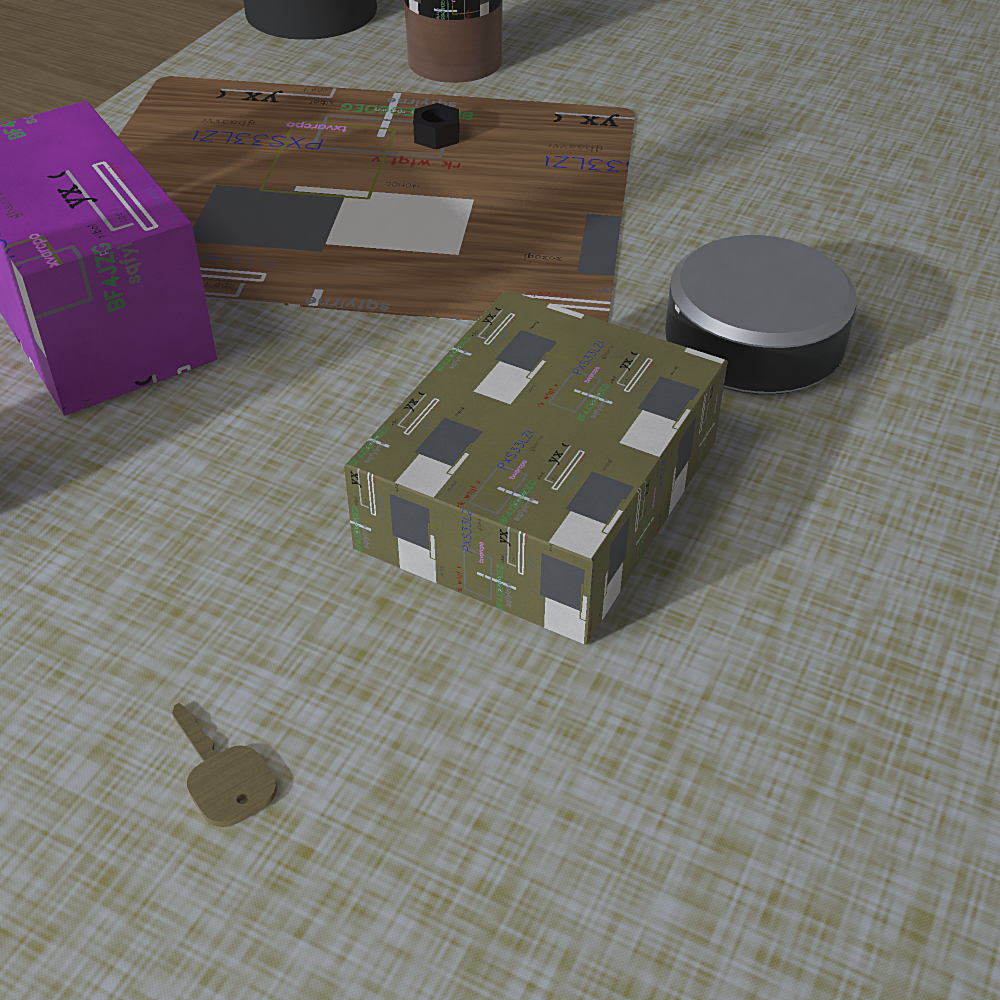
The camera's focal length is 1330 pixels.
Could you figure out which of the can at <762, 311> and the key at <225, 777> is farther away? The can.
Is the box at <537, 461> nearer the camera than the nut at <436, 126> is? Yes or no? Yes.
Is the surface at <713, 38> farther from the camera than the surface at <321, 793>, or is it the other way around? The surface at <713, 38>.
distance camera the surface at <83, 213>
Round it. 22 inches.
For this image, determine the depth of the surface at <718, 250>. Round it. 25 inches.
